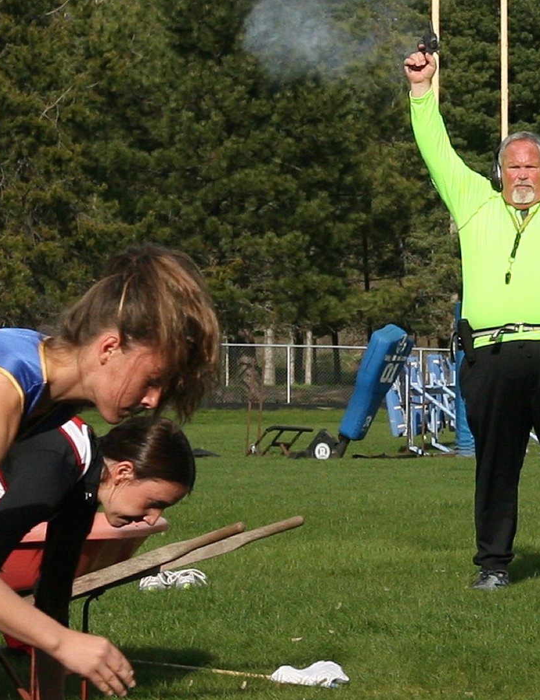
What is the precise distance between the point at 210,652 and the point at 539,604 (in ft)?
6.39

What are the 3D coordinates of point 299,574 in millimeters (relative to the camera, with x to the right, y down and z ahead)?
(183, 1402, 10754)

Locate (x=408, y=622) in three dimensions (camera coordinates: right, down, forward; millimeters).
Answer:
(684, 1340, 8483)

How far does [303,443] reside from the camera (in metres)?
32.2

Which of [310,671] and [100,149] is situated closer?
[310,671]

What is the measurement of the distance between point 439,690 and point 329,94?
43.8 meters

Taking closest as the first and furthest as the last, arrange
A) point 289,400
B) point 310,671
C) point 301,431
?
1. point 310,671
2. point 301,431
3. point 289,400

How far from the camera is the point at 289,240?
48817mm

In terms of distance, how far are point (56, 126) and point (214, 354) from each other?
44919mm

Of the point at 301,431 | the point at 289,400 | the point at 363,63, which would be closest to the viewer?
the point at 301,431

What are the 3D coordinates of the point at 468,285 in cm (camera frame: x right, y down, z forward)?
(107, -35, 933)

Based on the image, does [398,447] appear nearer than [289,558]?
No

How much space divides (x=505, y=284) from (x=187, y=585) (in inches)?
104

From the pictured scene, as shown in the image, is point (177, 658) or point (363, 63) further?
point (363, 63)

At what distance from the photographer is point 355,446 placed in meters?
31.9

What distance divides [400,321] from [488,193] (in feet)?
160

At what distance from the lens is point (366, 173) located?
2038 inches

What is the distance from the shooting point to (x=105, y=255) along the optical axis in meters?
49.0

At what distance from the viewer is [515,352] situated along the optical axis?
9103 mm

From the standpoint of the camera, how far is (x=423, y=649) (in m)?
7.76

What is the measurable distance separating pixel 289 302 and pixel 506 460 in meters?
41.4

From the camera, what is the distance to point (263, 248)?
4904 centimetres

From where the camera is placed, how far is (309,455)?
90.6ft
